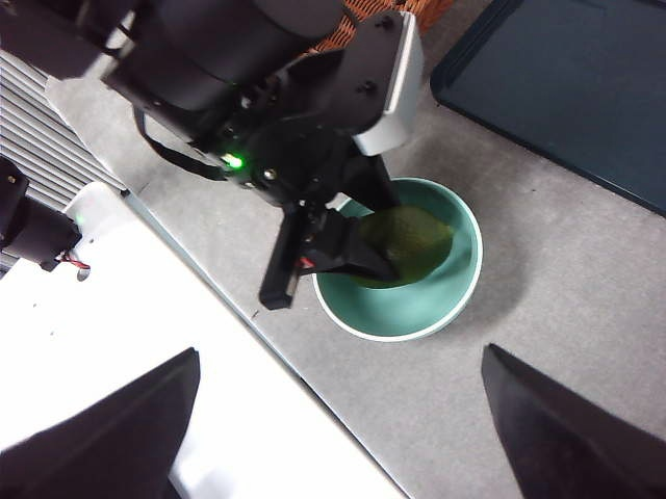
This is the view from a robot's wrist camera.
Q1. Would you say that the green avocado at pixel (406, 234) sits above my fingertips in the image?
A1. Yes.

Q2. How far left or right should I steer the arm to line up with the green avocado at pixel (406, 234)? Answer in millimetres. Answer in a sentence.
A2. The sideways correction needed to align the end effector with the green avocado at pixel (406, 234) is 40 mm to the right.

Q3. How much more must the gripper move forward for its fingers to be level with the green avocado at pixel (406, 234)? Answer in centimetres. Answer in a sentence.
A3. Looking down the gripper's axis, the fingertips are behind the green avocado at pixel (406, 234) by 16.8 cm.

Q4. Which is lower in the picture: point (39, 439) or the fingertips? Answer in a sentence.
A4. Point (39, 439) is lower in the picture.

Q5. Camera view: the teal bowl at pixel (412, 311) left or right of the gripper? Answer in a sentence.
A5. Relative to my fingers, the teal bowl at pixel (412, 311) is on my right.

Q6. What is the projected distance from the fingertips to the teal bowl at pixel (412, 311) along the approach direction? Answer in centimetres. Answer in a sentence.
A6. The remaining forward travel before the fingers are even with the teal bowl at pixel (412, 311) is 20.4 cm.

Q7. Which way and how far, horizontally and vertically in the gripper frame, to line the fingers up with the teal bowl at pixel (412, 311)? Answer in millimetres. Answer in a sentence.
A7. Aligning the claw with the teal bowl at pixel (412, 311) in the gripper frame takes 53 mm to the right and 98 mm down.

